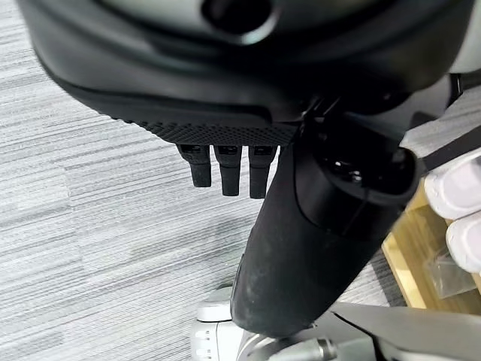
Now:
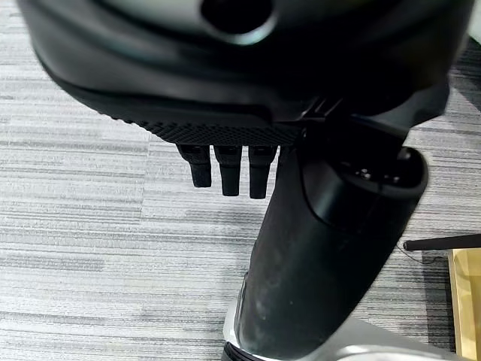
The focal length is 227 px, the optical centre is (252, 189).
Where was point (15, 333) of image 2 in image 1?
out of view
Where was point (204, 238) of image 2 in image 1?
[158, 270]
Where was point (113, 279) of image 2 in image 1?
[78, 346]
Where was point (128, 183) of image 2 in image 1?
[61, 245]
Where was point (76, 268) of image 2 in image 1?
[36, 350]
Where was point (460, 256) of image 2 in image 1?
hidden
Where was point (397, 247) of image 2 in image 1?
hidden
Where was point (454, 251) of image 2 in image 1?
hidden
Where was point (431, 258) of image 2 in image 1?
hidden
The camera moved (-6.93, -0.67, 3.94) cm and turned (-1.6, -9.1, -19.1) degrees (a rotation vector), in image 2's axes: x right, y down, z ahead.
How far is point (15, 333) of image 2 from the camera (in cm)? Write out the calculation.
Match in image 1: out of view, so can't triangulate
Estimated depth: about 48.3 cm
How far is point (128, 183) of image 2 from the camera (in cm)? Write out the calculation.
Match in image 1: (61, 245)
Lens distortion: small
With the camera's turn undone = (61, 245) rotated by (1.6, 9.1, 19.1) degrees = (110, 180)
Parallax in x = 110 - 128 = -18 px
Pixels from centre = 110 - 252 = -142 px
Depth = (focal length * move right - pixels from centre * move ahead) / parallax = (227 * (-6.93) - (-142) * 3.94) / (-18) = (-1573.11 - (-559.48)) / (-18) = -1013.63 / (-18) = 56.3 cm
